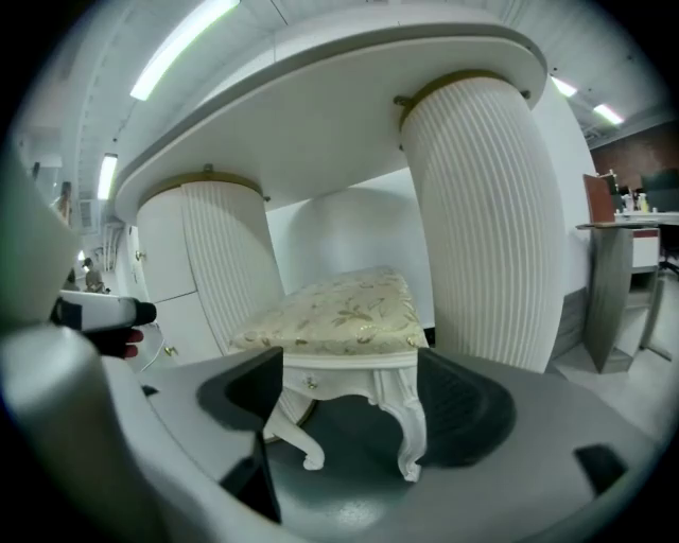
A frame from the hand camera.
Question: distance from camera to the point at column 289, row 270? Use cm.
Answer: Approximately 73.7 cm.

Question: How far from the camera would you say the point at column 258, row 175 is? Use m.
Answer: Its depth is about 0.352 m.

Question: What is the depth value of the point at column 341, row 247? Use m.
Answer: 0.663 m, roughly.

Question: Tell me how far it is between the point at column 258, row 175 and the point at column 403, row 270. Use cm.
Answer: Approximately 59.0 cm.

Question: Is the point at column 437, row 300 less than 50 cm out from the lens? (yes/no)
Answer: Yes.

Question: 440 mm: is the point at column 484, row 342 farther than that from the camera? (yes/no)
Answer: No.

